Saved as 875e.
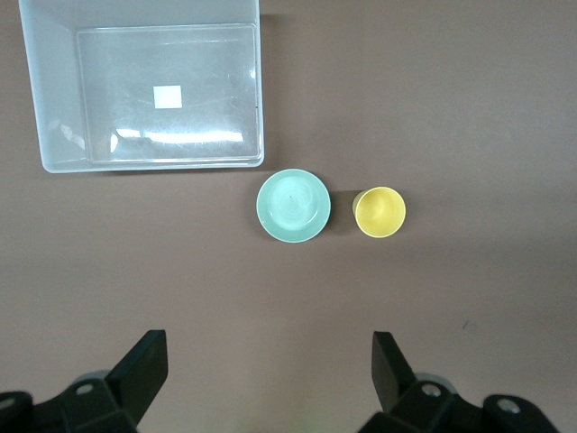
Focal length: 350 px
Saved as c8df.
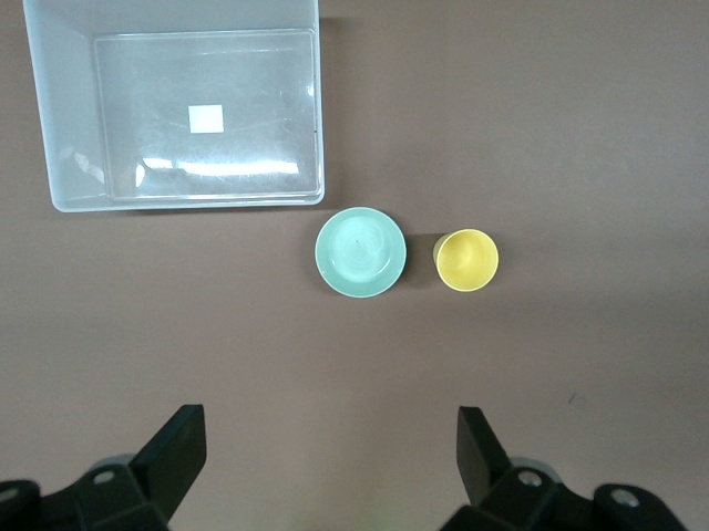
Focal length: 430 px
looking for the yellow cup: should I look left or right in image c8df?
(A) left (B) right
B
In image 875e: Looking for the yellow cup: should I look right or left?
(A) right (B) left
A
